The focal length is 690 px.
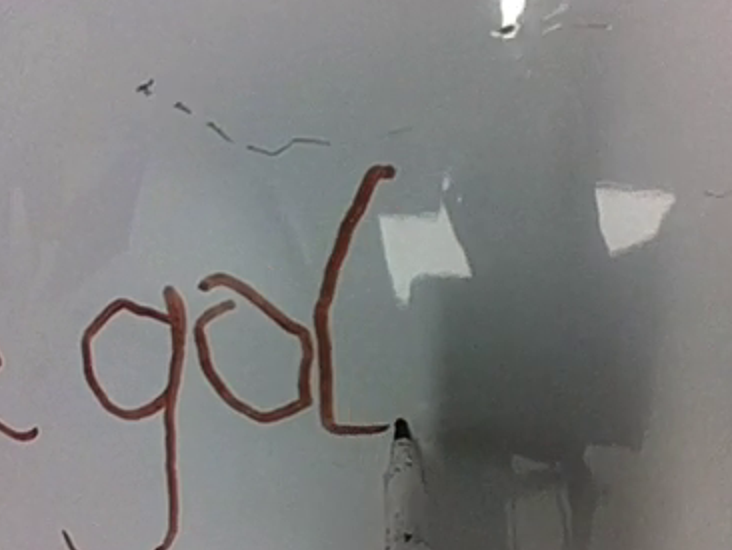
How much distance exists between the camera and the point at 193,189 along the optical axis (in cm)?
14.0

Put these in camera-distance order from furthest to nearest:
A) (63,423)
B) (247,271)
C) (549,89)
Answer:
1. (63,423)
2. (247,271)
3. (549,89)

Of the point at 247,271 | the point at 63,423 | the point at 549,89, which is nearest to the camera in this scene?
the point at 549,89

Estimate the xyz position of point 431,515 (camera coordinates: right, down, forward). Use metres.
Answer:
(0.014, 0.052, 0.142)

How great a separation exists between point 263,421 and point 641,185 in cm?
9.2

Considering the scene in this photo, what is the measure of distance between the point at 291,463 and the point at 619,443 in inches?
2.78

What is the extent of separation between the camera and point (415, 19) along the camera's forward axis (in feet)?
0.403

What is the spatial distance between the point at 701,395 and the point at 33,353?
154 millimetres

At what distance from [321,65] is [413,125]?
2.1 centimetres

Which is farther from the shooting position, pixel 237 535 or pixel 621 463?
pixel 237 535

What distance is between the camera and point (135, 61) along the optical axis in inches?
5.40

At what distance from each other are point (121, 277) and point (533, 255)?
0.291ft

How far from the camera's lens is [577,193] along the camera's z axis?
0.122 metres

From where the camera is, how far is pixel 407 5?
0.402 feet

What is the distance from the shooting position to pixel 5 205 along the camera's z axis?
0.499 feet

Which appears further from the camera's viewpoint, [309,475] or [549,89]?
[309,475]

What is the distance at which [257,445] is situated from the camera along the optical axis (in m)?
0.149

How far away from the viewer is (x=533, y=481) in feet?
0.445

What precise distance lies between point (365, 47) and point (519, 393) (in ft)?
0.242

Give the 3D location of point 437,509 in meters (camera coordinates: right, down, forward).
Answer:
(0.015, 0.050, 0.142)

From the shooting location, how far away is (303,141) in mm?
132

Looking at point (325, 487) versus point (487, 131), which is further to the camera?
point (325, 487)

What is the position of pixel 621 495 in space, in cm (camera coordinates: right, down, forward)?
(5.3, 4.6, 13.2)
